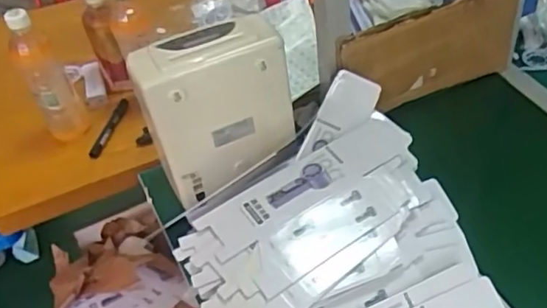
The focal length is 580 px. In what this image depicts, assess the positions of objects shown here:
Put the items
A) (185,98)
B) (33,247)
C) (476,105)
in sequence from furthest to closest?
(33,247)
(476,105)
(185,98)

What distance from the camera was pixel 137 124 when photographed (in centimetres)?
100.4

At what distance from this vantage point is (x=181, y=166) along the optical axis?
0.818 meters

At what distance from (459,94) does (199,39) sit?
487 mm

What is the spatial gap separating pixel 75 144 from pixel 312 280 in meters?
0.520

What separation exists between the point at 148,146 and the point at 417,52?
0.456m

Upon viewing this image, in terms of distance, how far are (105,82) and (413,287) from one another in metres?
0.696

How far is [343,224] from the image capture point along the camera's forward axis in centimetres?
70.1

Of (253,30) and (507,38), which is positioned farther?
(507,38)

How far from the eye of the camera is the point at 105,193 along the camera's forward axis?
96.6 centimetres

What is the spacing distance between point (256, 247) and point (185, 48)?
267 millimetres

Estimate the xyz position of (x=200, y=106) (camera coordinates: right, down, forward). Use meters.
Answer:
(-0.091, -0.060, 0.762)

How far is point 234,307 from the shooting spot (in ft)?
2.142

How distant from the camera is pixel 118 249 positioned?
1685mm

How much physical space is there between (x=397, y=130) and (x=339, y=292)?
26.8cm

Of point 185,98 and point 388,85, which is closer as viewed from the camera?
point 185,98

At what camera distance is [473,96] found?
3.252 feet

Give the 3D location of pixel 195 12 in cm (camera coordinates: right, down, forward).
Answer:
(-14.0, -26.1, 110.4)

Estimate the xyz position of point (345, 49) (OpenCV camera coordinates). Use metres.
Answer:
(0.106, -0.153, 0.844)

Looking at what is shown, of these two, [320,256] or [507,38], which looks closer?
[320,256]

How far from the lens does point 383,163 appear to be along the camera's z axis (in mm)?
748

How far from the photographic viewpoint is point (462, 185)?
0.986 m

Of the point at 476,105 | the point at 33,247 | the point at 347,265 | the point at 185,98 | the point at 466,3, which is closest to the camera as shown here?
the point at 347,265
